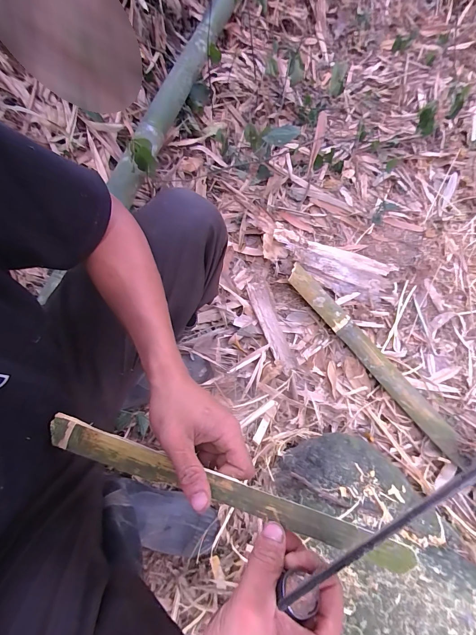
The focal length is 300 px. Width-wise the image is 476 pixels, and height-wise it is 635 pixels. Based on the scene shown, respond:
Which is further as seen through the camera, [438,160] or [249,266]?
[438,160]

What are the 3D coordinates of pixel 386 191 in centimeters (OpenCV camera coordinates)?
(56.9, -48.3, 116.4)

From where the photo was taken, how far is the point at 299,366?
828mm

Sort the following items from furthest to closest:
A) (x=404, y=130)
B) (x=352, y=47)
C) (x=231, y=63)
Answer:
(x=352, y=47) → (x=404, y=130) → (x=231, y=63)

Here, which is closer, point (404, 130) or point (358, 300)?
point (358, 300)

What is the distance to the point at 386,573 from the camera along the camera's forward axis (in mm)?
448

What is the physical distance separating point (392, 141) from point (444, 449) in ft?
3.742

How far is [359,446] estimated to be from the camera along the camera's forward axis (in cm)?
59.0

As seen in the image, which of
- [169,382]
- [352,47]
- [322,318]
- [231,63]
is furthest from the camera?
[352,47]

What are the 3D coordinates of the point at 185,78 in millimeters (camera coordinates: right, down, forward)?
(-160, -732, 934)

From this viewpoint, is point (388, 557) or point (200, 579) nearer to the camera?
point (388, 557)

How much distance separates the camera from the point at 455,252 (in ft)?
3.742

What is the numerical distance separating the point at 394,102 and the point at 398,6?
0.604 meters

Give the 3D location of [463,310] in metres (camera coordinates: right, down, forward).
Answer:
(0.789, -0.024, 1.067)

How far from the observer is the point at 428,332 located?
3.300ft

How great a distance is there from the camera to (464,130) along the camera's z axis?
1.258 m

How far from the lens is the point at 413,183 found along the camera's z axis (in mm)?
1201

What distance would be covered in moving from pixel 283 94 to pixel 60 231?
4.027 ft

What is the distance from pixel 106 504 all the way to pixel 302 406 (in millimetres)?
475

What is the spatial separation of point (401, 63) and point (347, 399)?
1.466m

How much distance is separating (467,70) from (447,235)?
32.34 inches

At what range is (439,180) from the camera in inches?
47.79

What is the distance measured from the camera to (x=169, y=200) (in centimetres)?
41.4
